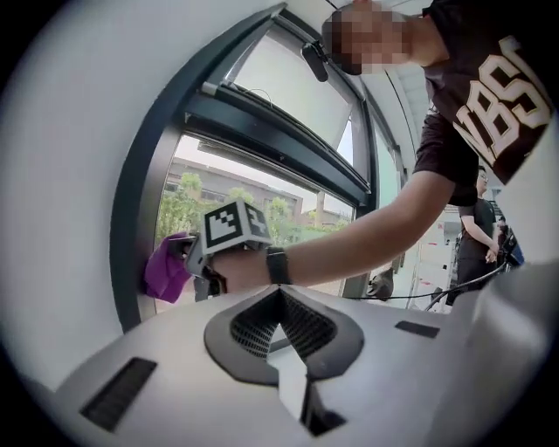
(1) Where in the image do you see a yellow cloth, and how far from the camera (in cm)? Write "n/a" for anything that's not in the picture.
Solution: n/a
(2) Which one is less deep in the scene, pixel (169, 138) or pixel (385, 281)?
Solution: Pixel (169, 138)
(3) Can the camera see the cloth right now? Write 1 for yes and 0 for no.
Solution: 1
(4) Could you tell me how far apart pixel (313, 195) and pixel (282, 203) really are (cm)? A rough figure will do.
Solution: Approximately 15 cm
